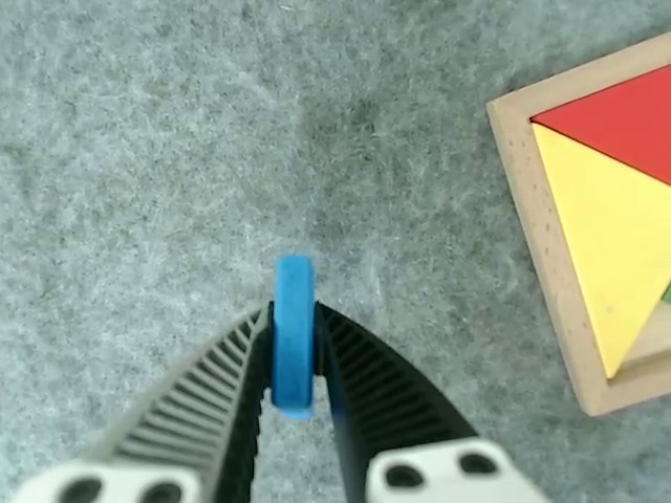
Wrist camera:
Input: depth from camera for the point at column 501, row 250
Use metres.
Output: 0.160 m
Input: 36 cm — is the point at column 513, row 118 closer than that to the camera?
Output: Yes
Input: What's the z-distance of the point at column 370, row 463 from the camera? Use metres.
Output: 0.078 m
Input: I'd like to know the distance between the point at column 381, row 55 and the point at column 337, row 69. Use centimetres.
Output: 1.5 cm
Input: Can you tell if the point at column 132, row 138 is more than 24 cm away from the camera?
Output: No
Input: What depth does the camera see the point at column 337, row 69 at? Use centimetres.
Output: 15.2 cm
